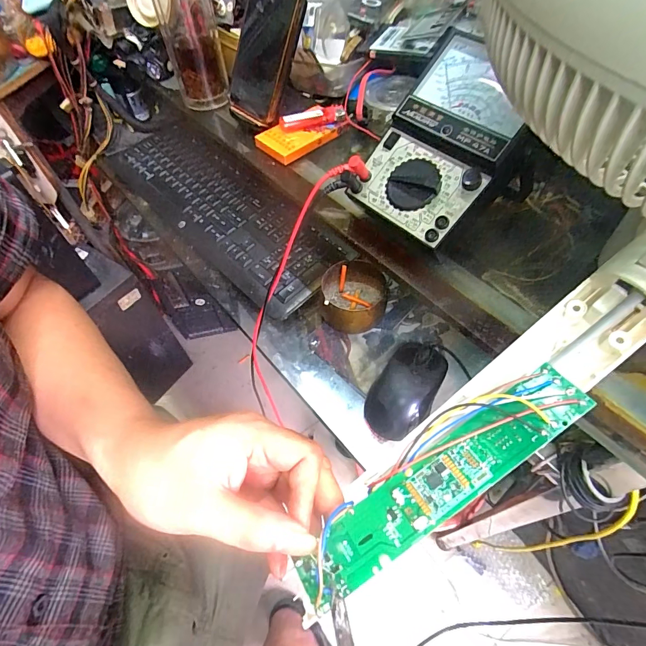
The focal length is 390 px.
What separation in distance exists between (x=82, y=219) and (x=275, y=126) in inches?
24.04

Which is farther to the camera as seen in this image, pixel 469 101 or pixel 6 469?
pixel 469 101

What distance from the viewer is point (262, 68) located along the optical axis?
1070mm

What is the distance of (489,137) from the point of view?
0.30 m

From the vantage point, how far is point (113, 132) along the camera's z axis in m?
0.71

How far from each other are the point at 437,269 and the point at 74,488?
0.36 meters

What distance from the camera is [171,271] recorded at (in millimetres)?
996

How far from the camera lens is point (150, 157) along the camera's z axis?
25.43 inches

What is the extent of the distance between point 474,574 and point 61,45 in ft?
4.24

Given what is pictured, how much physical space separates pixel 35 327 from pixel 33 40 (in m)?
0.59

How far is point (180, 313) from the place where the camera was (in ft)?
3.82

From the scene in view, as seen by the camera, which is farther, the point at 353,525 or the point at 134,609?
the point at 134,609

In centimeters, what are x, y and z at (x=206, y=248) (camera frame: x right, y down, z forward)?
(-16.1, -10.4, 53.6)

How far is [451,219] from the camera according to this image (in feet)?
1.04

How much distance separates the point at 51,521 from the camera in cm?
27.8

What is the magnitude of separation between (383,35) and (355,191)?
262mm

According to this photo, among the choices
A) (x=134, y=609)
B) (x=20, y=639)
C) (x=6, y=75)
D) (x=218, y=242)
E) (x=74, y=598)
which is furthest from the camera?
(x=6, y=75)

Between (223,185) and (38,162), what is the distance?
1.211 feet

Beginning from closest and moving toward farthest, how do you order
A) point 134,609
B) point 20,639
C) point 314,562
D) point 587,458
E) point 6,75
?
point 314,562 → point 20,639 → point 587,458 → point 134,609 → point 6,75

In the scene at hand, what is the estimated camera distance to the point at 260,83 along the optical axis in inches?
44.70

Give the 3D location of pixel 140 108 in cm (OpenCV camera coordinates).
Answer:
(-33.7, -39.5, 71.4)

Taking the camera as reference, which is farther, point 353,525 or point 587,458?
point 587,458

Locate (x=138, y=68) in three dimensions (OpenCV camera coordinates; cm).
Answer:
(-27.2, -37.4, 56.9)
